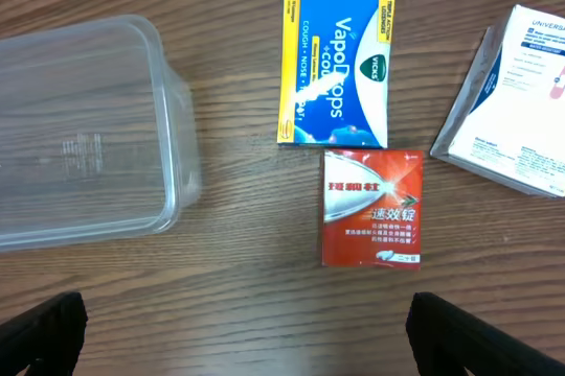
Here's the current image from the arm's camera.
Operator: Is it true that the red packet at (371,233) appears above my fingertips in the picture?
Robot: Yes.
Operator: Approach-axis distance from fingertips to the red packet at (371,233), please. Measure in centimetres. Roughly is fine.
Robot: Approx. 14 centimetres.
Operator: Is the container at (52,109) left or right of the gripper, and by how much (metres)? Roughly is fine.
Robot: For the container at (52,109): 0.18 metres to the left.
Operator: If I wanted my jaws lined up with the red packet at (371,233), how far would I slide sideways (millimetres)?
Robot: 95 millimetres to the right.
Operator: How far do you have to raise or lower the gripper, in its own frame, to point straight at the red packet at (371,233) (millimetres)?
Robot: The up/down offset of the red packet at (371,233) from the tool axis, in the gripper's own frame, is 64 millimetres down.
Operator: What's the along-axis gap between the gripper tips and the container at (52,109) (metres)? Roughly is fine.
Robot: Roughly 0.25 metres ahead of the tips.
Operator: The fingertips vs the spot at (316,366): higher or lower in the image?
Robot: The fingertips are higher in the image.
